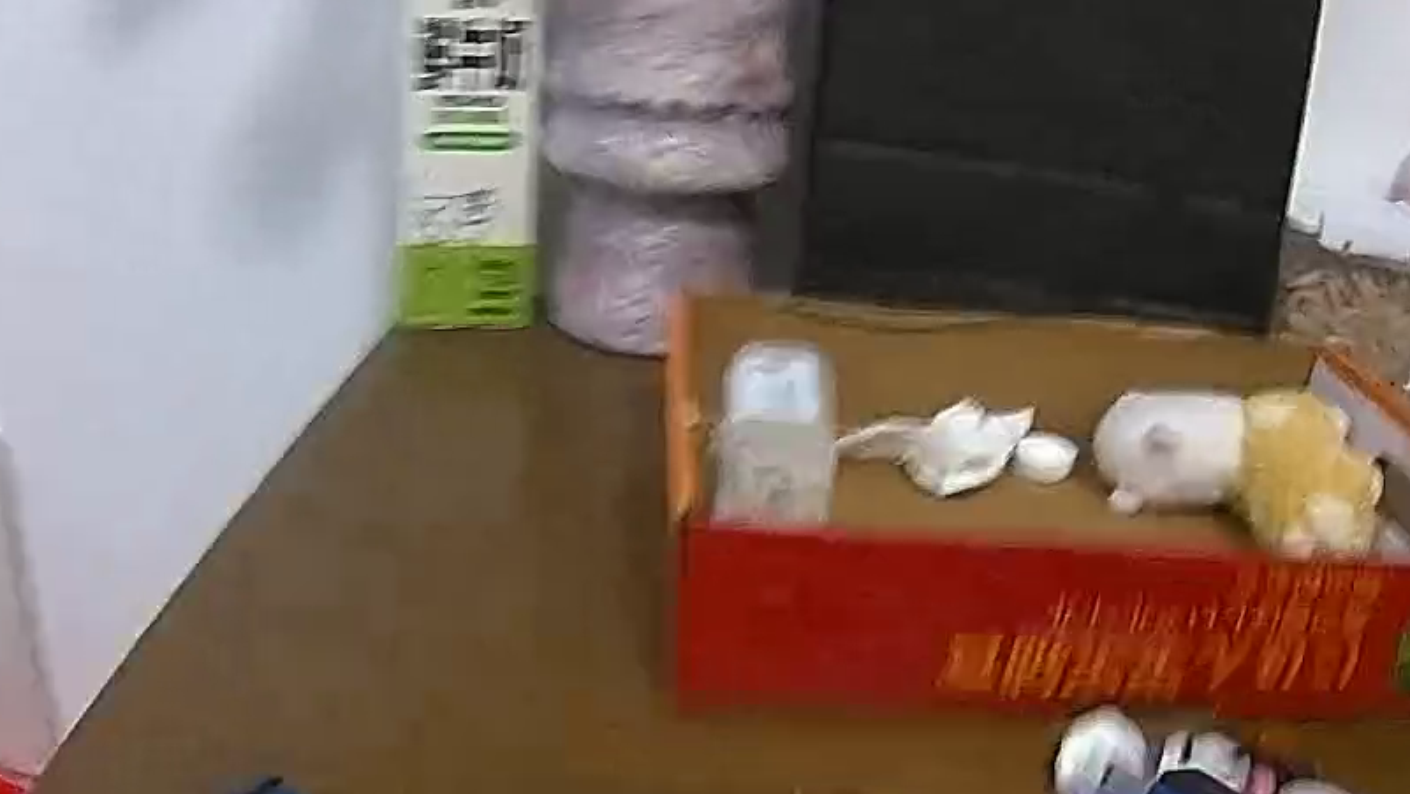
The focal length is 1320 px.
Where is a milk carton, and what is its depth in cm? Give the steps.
Position in the image: (472, 129)
Edge pixels: (403, 117), (535, 119)
Apparent size = √((535 - 403)² + (119 - 117)²) = 132 px
Physical size ≈ 7.1 cm
Distance = focal length · physical size / apparent size = 1320 · 7.1 / 132 = 71.0 cm
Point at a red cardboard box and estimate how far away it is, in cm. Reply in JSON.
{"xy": [1088, 639], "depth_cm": 41.0}
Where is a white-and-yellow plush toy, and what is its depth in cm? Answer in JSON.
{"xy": [1238, 455], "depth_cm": 55.4}
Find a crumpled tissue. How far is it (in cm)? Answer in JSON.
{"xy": [956, 446], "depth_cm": 57.3}
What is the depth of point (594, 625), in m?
0.458
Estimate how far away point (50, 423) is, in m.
0.876
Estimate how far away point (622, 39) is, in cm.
62.5
